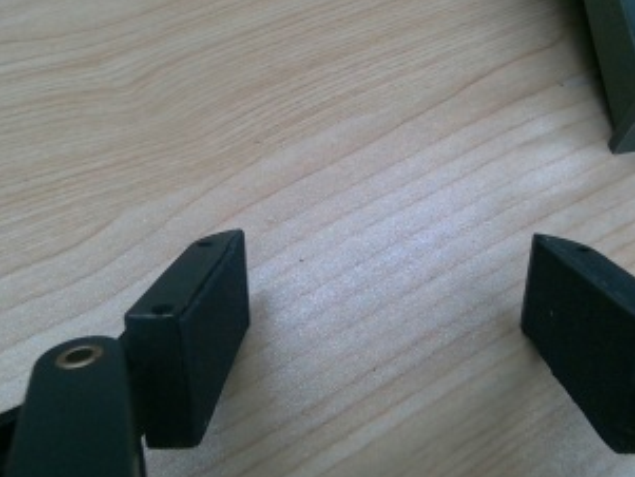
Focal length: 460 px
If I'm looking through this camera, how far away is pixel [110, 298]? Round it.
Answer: 4 inches
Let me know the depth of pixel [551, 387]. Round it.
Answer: 4 inches
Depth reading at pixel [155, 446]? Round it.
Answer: 3 inches
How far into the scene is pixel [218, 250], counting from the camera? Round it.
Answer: 3 inches
